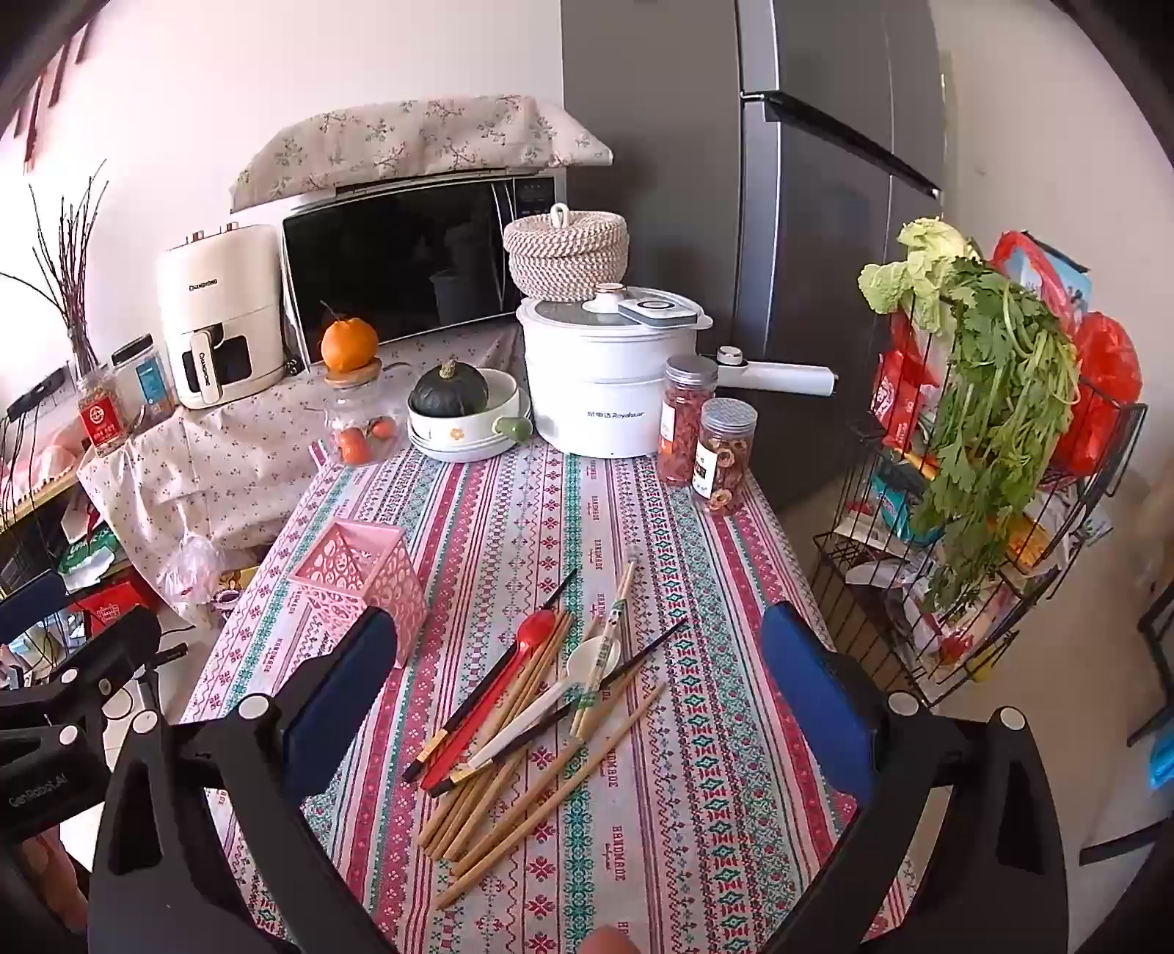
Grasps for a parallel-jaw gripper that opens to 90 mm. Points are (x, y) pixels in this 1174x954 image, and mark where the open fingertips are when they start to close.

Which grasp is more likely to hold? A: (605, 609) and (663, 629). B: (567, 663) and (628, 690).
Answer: B

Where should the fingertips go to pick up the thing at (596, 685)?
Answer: [[579, 666], [619, 675]]

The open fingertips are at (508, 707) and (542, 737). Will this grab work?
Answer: Yes

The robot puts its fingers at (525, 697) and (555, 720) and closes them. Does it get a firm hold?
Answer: Yes

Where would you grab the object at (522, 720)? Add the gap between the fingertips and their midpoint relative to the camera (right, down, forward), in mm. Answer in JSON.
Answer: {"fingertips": [[478, 721], [531, 763]], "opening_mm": 52, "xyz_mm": [-52, 179, 276]}

